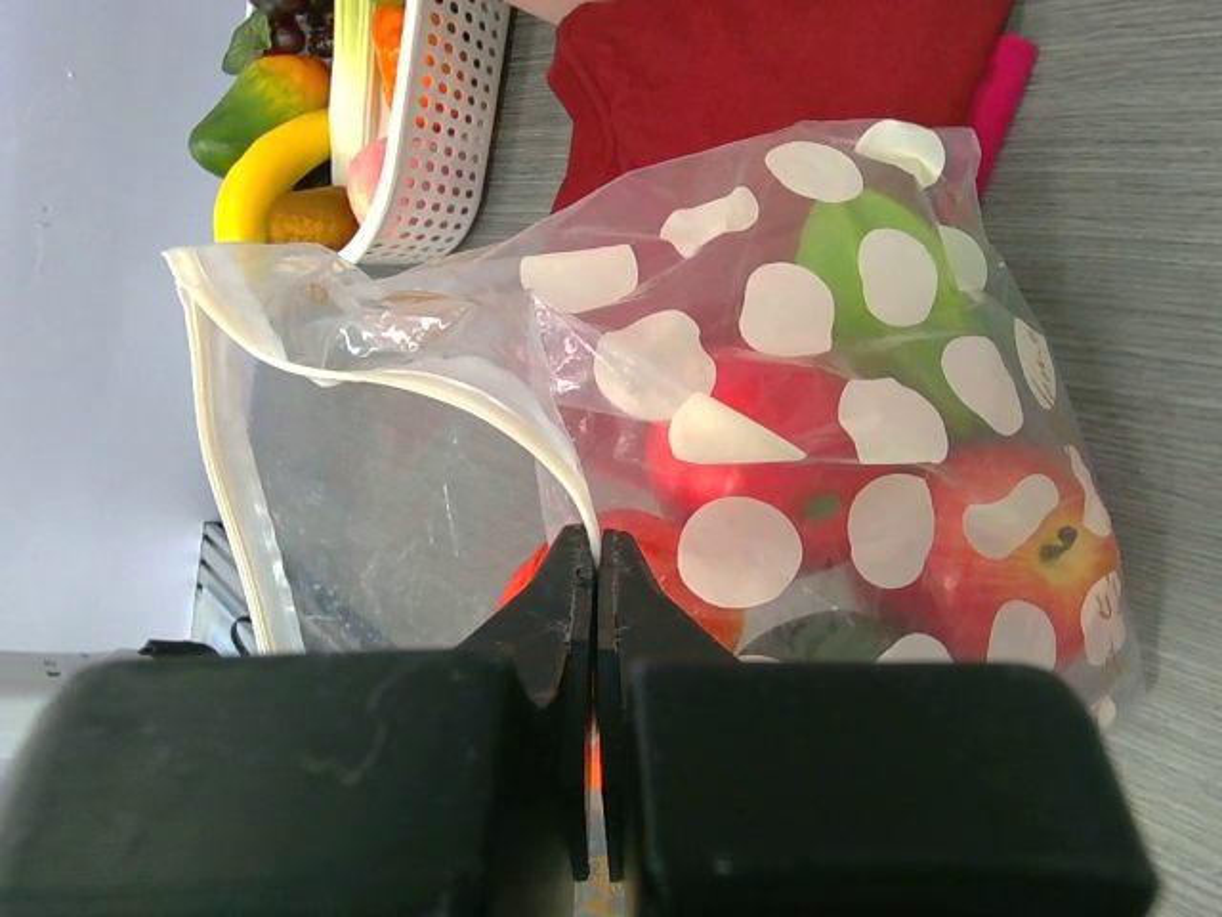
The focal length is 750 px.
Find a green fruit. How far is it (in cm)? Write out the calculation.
Pixel: (281, 86)
Endpoints: (191, 151), (320, 63)
Apparent size = sqrt((320 - 191)**2 + (151 - 63)**2) = 156 px
Real size ~ 11.3 cm
Distance from the camera = focal length * real size / apparent size = 750 * 11.3 / 156 = 54.3 cm
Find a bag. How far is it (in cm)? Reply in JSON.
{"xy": [766, 358], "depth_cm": 18.0}
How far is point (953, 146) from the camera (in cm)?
24.4
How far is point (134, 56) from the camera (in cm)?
66.6
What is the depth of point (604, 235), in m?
0.199
